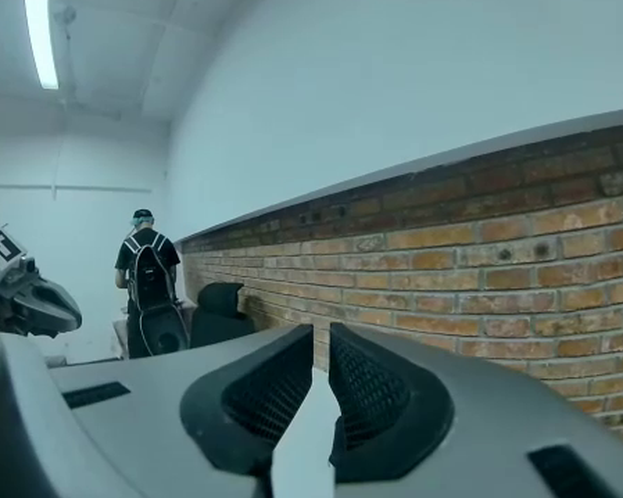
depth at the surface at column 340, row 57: 18 in
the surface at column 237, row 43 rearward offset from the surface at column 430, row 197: 16 in
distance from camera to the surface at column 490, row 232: 16 in
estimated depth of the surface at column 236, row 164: 35 in
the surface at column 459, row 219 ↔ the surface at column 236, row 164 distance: 36 in
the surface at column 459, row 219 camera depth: 17 in
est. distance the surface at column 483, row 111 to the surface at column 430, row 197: 10 in
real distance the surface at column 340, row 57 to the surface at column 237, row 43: 38 in
